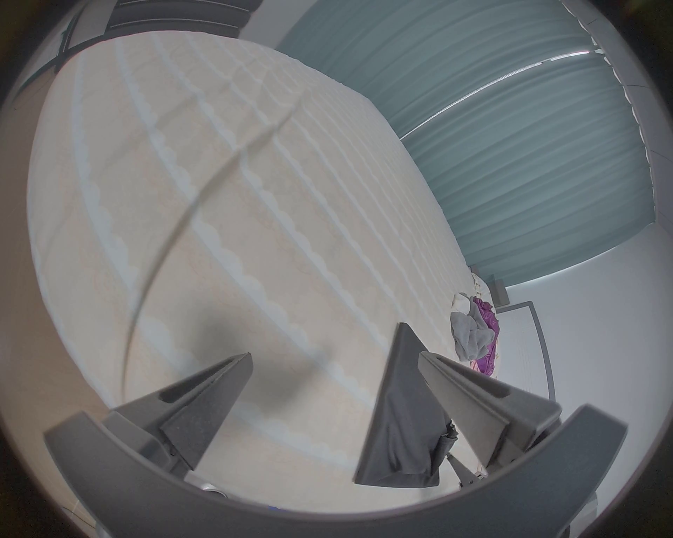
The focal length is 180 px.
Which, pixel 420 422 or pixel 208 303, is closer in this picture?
pixel 208 303

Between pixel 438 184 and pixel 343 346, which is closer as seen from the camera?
pixel 343 346

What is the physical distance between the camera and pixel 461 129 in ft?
3.133

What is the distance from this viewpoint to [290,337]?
154 millimetres

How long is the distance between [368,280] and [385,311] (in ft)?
0.181

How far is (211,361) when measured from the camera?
0.103 metres

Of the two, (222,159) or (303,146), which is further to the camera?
(303,146)

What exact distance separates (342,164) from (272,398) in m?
0.364

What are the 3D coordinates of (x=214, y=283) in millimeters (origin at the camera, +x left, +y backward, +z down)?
(93, -123, 11)

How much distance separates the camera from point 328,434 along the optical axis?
0.139 meters

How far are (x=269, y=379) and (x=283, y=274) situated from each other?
0.308 feet

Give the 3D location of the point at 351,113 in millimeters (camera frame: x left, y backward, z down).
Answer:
(-50, -490, -519)

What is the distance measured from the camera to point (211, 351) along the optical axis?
0.106 m

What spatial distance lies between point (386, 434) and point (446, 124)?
1.694 m

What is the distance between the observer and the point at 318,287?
19.4 centimetres

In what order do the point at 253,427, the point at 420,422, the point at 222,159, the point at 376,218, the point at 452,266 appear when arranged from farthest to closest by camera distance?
1. the point at 452,266
2. the point at 376,218
3. the point at 420,422
4. the point at 222,159
5. the point at 253,427

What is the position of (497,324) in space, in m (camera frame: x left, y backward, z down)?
(-0.623, -0.539, 0.213)

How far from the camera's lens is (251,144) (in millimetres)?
181

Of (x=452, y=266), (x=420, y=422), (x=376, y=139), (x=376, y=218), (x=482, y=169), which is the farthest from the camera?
(x=482, y=169)

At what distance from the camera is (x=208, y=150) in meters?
0.142

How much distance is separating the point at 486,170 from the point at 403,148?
75.4cm

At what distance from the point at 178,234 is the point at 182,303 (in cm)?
5.4

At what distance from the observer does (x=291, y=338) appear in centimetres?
15.4
